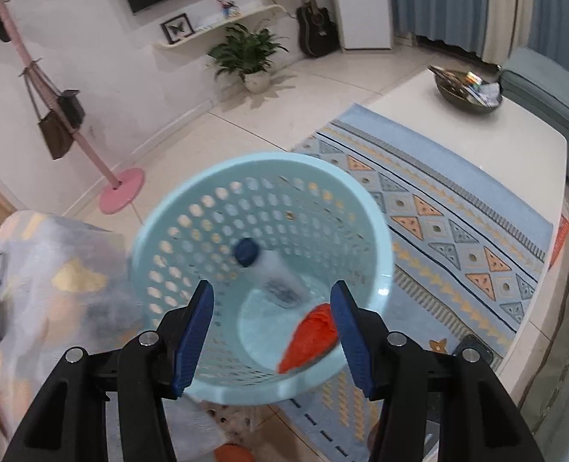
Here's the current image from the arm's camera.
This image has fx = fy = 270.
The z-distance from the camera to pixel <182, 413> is 15.8 cm.
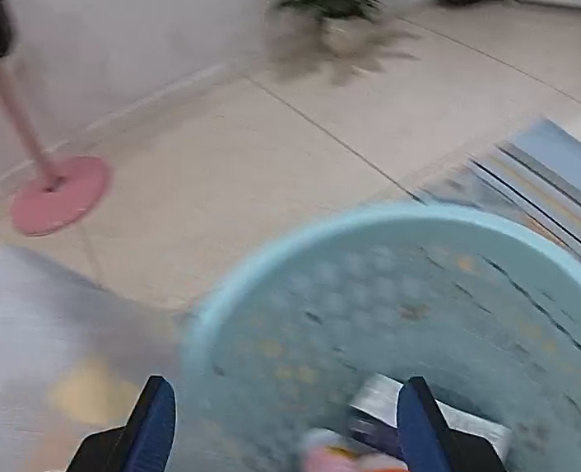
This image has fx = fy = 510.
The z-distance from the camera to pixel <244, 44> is 182.4 cm.
